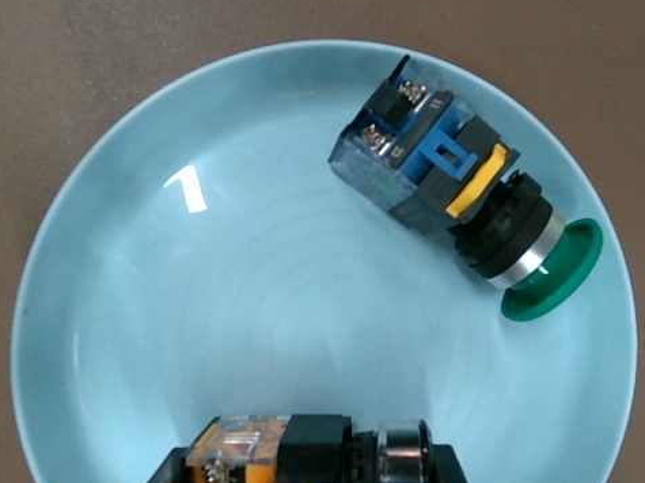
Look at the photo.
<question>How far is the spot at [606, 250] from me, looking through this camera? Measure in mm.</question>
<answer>Approximately 160 mm</answer>
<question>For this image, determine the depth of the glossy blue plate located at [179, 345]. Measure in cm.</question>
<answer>Approximately 16.7 cm</answer>
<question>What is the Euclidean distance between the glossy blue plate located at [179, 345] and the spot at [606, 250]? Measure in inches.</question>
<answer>Approximately 5.4 in</answer>
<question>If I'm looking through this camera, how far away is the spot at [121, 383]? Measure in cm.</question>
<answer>Approximately 16.4 cm</answer>
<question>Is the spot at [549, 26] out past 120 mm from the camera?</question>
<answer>Yep</answer>
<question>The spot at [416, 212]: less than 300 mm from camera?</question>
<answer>Yep</answer>
